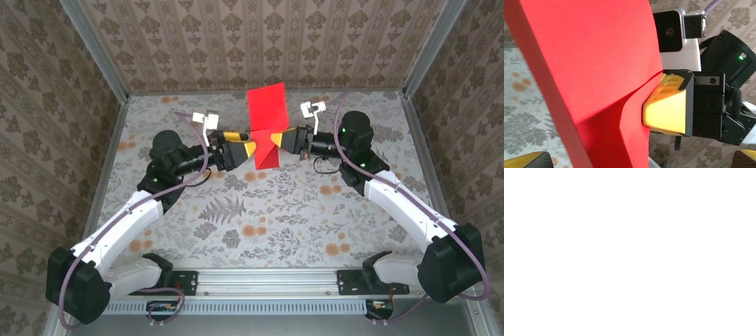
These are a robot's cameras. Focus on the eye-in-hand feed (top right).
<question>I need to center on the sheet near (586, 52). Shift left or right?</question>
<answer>left</answer>
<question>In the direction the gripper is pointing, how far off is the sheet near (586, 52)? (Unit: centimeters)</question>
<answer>approx. 2.8 cm</answer>
